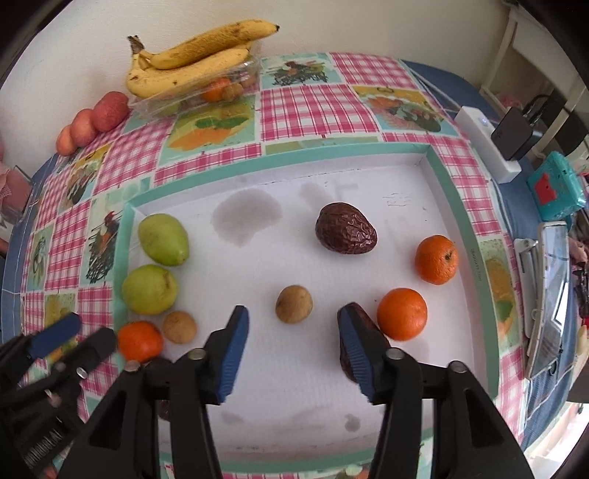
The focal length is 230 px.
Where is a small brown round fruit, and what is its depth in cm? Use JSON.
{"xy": [295, 301], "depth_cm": 14.3}
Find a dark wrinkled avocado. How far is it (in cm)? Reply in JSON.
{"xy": [342, 228], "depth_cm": 14.6}
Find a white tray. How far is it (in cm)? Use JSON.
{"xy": [293, 413], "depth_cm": 13.6}
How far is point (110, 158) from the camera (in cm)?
23.4
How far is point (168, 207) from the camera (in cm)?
19.3
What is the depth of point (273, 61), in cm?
28.2
